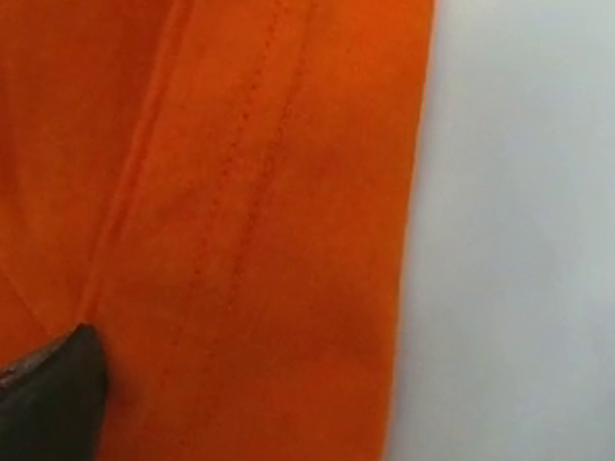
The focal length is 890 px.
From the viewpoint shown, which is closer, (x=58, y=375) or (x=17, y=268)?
(x=58, y=375)

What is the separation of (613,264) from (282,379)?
0.07m

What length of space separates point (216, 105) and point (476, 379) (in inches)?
2.78

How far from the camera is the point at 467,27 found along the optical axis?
176mm

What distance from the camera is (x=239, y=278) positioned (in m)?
0.16

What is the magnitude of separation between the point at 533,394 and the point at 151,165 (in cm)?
8.4

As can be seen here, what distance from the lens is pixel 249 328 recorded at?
15.7cm

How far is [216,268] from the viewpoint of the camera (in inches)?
6.16

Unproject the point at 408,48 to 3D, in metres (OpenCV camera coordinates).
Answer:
(0.020, -0.035, 0.170)

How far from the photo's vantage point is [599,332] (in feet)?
0.57

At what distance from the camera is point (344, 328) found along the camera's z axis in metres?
0.16

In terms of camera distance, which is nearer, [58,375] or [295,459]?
[58,375]

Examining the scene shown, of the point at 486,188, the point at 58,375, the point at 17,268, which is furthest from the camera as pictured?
the point at 486,188

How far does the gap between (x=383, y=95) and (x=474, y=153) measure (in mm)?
22

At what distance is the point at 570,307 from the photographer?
175mm

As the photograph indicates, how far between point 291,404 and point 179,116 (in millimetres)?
54

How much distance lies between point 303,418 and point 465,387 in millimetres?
33

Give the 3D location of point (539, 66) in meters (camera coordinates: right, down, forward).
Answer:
(0.048, -0.033, 0.178)

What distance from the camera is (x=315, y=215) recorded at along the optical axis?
0.16 metres

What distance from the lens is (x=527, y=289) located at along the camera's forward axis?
6.81 inches

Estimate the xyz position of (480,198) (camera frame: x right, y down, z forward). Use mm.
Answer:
(34, -6, 173)

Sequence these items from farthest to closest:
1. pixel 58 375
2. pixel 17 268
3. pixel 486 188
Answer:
pixel 486 188 → pixel 17 268 → pixel 58 375
